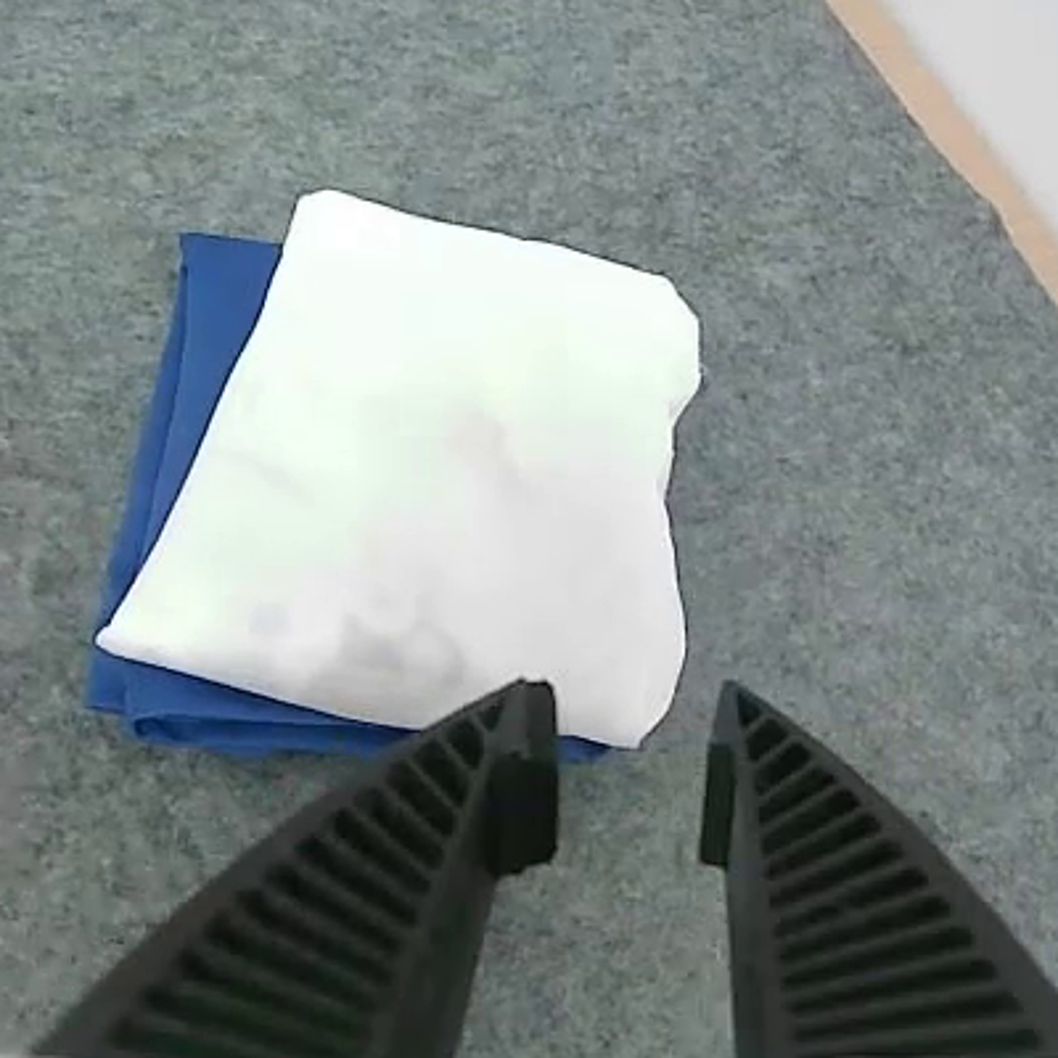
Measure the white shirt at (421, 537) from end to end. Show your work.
Actual size ≈ 13.5 cm
Edges: (372, 719), (502, 237)
Size in pixels = sqrt((502 - 372)^2 + (719 - 237)^2) = 499 px
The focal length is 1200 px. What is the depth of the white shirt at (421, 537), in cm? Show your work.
Distance from the camera = focal length * actual size / size in pixels = 1200 * 13.5 / 499 = 32.5 cm
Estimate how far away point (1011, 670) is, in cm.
37.5
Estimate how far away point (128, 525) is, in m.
0.303
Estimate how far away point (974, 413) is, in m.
0.402
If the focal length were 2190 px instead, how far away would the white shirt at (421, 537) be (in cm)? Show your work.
Distance from the camera = focal length * actual size / size in pixels = 2190 * 13.5 / 499 = 59.2 cm
